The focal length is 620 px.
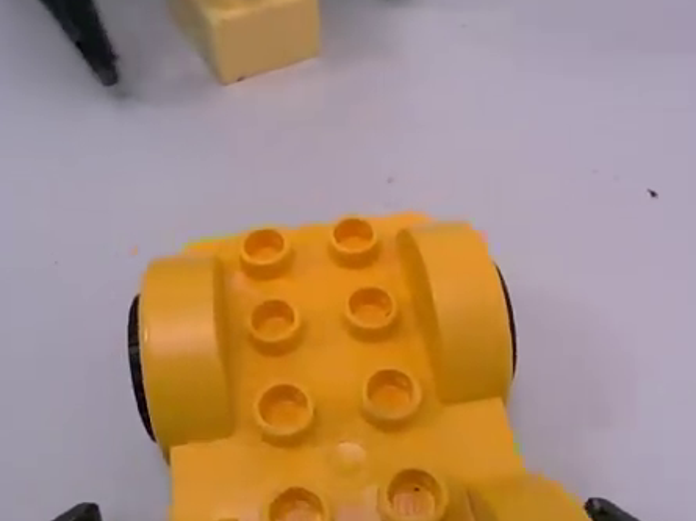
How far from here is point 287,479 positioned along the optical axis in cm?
8.1

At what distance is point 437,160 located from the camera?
0.161 metres

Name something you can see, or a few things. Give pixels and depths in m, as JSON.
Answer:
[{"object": "brick", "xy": [247, 19], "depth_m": 0.173}]

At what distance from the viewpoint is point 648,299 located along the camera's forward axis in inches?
5.22

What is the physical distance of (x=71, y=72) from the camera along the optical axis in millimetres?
187

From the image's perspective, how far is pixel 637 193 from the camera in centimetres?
15.4

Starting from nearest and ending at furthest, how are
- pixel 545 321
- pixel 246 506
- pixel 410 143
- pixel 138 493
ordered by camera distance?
1. pixel 246 506
2. pixel 138 493
3. pixel 545 321
4. pixel 410 143

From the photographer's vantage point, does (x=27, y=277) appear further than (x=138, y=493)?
Yes

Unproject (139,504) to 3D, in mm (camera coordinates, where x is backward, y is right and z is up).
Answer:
(-103, -36, -43)

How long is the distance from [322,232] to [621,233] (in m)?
0.077

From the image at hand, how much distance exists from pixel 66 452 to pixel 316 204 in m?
0.078

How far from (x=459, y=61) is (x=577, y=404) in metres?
0.115

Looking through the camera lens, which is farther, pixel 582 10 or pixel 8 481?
pixel 582 10

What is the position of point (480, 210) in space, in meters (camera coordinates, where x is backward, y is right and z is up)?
(-0.150, 0.032, 0.012)

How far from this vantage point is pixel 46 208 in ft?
0.491

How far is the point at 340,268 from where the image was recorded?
104mm

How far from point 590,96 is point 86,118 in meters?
0.142

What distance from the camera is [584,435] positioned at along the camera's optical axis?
112 millimetres
